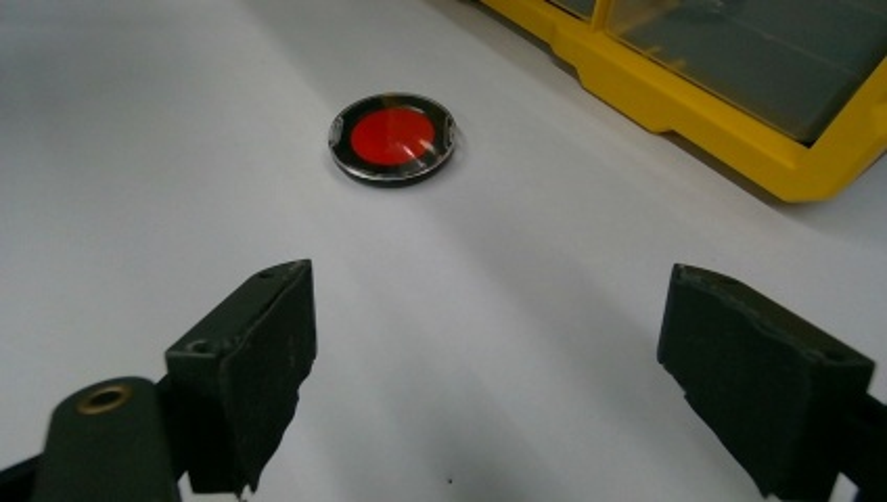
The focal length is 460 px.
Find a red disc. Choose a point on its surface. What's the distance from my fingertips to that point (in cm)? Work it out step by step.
Where the fingertips would meet: pixel (478, 286), depth ≈ 11.2 cm
Red disc: pixel (392, 134), depth ≈ 22.0 cm
Ahead = object depth − fingertip depth = 22.0 − 11.2 = 10.8 cm
Right of the fingertips ≈ -3.3 cm
Down from the fingertips ≈ -6.5 cm
Straight-line distance = √(ahead² + right² + down²) = √(10.8² + (-3.3)² + (-6.5)²) = 13.0 cm
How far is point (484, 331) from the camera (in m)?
0.167
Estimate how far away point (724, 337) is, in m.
0.082
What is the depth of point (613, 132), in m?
0.229
